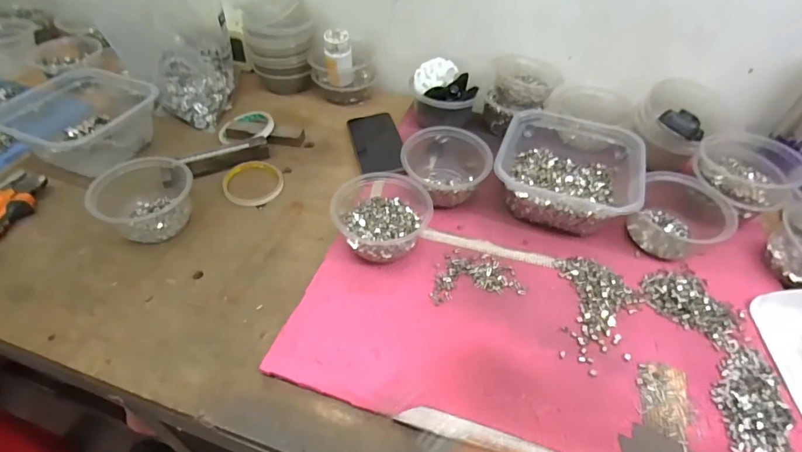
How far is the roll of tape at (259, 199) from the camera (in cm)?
62.4
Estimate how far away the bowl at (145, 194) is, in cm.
54.9
